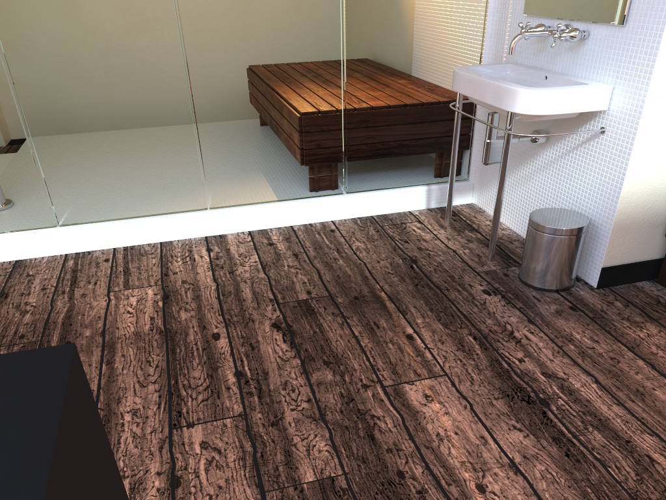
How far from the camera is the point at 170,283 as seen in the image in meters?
2.39

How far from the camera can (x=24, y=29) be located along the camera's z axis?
222 centimetres

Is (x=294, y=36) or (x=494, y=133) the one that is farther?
(x=294, y=36)

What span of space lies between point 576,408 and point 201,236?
1850 millimetres

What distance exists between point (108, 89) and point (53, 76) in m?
0.21

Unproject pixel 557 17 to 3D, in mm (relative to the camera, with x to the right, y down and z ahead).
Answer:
(869, -992, 2236)

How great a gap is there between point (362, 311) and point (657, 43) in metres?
1.31

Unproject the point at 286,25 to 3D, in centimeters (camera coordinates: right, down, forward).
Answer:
(-20, -106, 247)

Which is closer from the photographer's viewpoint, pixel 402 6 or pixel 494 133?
pixel 494 133

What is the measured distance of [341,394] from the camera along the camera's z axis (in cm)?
176

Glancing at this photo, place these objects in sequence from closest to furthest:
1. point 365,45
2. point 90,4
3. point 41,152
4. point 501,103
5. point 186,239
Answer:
point 501,103
point 90,4
point 41,152
point 365,45
point 186,239

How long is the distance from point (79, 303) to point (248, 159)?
38.8 inches

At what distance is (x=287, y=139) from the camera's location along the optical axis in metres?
2.71

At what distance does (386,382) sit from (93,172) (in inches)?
64.3

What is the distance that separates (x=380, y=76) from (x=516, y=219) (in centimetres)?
93

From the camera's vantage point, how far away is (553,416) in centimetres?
165

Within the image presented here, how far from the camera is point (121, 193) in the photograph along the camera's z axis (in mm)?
2623

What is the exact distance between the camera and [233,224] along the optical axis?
2820 mm

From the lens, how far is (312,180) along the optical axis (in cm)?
284

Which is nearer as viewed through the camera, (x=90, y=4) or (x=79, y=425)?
(x=79, y=425)

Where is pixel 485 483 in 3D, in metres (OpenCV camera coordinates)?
(0.39, 0.53, 1.46)

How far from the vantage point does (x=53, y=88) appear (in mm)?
2341

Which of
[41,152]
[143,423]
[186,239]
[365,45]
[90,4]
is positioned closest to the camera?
[143,423]
